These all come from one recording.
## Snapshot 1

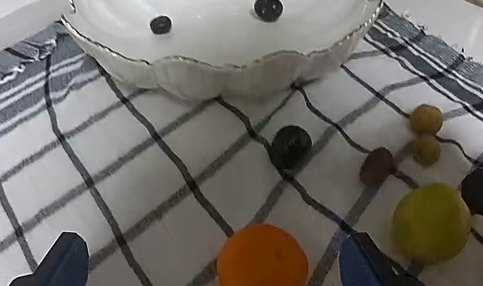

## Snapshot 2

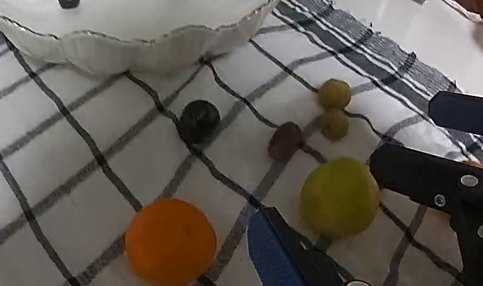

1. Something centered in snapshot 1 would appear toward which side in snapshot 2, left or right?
Left
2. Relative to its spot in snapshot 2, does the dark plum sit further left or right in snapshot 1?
Right
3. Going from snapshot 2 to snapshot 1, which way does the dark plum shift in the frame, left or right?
Right
